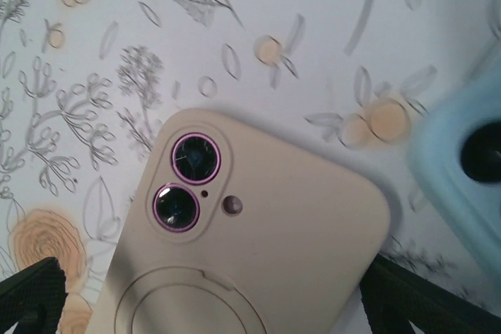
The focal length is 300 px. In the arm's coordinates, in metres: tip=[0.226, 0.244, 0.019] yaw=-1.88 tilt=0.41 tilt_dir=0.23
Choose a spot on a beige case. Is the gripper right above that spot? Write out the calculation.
Beige case: pixel (258, 274)
Where the gripper would land: (215, 275)
Error right in the image ≈ 0.013 m
Error up in the image ≈ 0.001 m
Image right, in the arm's axes = (cos(yaw), sin(yaw)) = (cos(-1.88), sin(-1.88)) = (-0.304, -0.953)
Image up, in the arm's axes = (-sin(yaw), cos(yaw)) = (0.953, -0.304)
Move = error right · image right + error up · image up = 0.013 · (-0.304, -0.953) + 0.001 · (0.953, -0.304) = (-0.003, -0.013) m
Target = tip + move = (0.226, 0.244) + (-0.003, -0.013) = (0.223, 0.231) m
Distance to move = √((-0.003)² + (-0.013)²) = 0.013 m
Lined up (within 0.02 m)? 0.013 < 0.02, so yes
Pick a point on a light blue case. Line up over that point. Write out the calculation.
Light blue case: pixel (467, 200)
Where the gripper would land: (215, 275)
Error right in the image ≈ 0.067 m
Error up in the image ≈ 0.026 m
Image right, in the arm's axes = (cos(yaw), sin(yaw)) = (cos(-1.88), sin(-1.88)) = (-0.304, -0.953)
Image up, in the arm's axes = (-sin(yaw), cos(yaw)) = (0.953, -0.304)
Move = error right · image right + error up · image up = 0.067 · (-0.304, -0.953) + 0.026 · (0.953, -0.304) = (0.004, -0.072) m
Target = tip + move = (0.226, 0.244) + (0.004, -0.072) = (0.230, 0.172) m
Distance to move = √(0.004² + (-0.072)²) = 0.072 m
Lined up already (within 0.02 m)? 0.072 ≥ 0.02, so no
